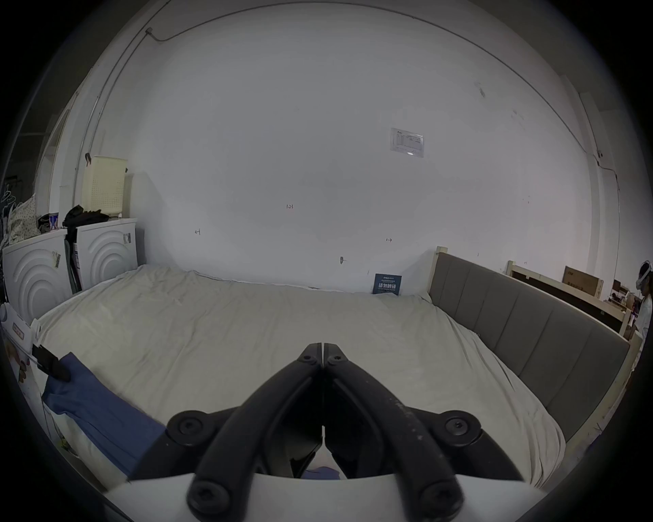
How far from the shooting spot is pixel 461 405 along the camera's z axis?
0.333m

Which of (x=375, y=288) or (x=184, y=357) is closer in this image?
(x=184, y=357)

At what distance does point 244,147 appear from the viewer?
1014 millimetres

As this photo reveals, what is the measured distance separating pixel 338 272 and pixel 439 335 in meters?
0.690

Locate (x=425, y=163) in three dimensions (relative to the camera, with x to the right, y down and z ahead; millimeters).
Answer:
(635, -628, 1035)

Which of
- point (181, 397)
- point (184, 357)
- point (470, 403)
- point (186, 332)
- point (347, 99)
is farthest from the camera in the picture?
point (347, 99)

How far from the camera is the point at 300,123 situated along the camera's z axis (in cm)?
98.4

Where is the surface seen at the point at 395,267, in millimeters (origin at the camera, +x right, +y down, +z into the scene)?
(434, 40, 1179)

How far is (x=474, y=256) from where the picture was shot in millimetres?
1161

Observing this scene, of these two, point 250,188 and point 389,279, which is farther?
point 389,279

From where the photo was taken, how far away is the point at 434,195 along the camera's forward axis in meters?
1.080

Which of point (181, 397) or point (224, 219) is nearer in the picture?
point (181, 397)

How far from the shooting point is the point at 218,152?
101.5 centimetres

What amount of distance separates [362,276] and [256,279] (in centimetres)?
67.6

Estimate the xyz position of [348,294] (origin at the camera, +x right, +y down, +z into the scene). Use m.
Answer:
(0.127, 0.187, 1.098)

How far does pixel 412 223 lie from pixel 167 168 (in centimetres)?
180.8

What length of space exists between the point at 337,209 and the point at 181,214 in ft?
3.594

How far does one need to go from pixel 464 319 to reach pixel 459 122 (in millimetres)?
1355

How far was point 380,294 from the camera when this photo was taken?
1.165 m

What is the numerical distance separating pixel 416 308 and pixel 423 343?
0.344 metres

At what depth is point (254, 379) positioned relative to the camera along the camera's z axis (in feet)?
1.352

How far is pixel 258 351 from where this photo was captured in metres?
0.520

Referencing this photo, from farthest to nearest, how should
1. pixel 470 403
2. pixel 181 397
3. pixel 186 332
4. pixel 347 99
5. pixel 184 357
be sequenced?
pixel 347 99
pixel 186 332
pixel 184 357
pixel 470 403
pixel 181 397
